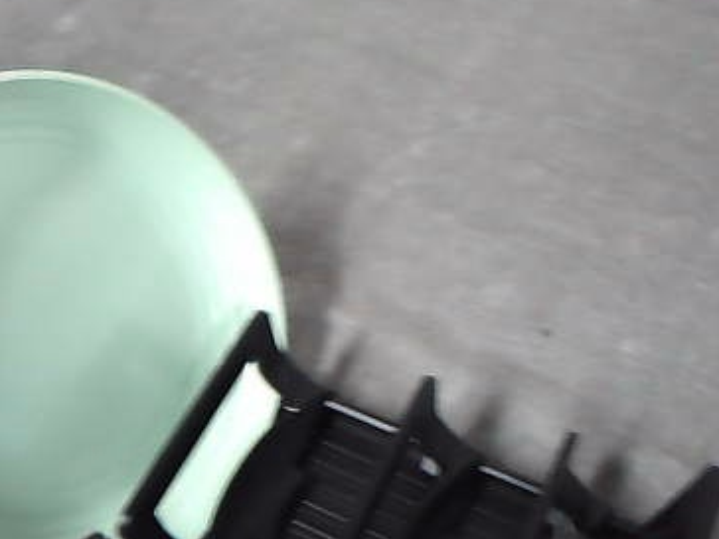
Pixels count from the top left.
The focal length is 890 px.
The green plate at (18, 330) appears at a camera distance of 0.343 m.
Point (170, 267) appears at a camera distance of 0.393 m.
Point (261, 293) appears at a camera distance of 0.387 m.
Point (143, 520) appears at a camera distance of 0.316 m.
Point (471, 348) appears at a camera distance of 0.440 m.
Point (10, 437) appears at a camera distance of 0.334 m.
